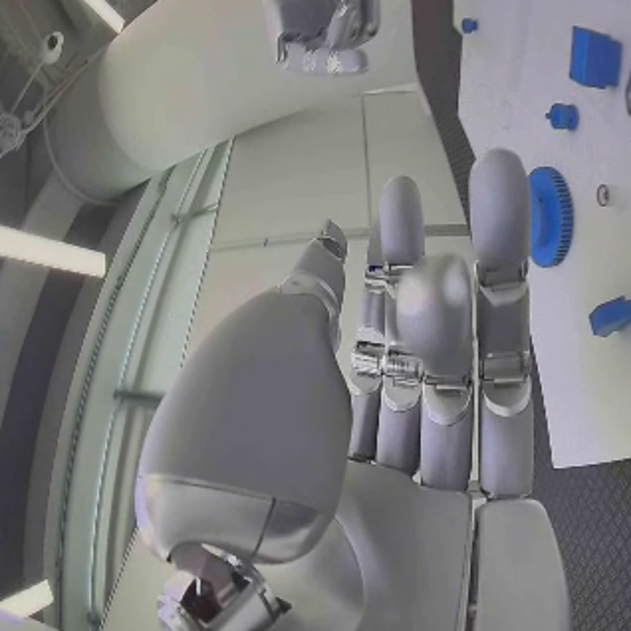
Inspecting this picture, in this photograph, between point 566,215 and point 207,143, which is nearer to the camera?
point 566,215

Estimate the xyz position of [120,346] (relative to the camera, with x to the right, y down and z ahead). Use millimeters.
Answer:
(-1446, 186, 1684)

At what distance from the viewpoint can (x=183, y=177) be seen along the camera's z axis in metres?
2.26

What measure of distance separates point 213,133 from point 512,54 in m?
1.71

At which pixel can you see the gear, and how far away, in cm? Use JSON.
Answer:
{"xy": [548, 215], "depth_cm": 13.6}

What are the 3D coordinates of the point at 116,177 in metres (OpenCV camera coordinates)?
(-1.481, -0.801, 1.570)

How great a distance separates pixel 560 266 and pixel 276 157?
1.47 metres

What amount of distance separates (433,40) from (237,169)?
1.29m

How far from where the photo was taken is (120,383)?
1.67 metres

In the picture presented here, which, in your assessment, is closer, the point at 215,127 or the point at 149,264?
the point at 215,127

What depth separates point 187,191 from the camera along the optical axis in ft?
7.29

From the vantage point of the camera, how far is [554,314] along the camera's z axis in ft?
0.51

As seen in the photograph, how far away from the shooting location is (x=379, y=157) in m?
1.22

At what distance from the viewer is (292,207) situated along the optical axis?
49.04 inches

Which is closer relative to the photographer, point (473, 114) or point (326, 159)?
point (473, 114)

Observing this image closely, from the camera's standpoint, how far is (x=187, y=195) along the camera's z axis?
220.7cm

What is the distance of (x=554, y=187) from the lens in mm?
128

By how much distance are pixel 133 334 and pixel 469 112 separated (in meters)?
2.25
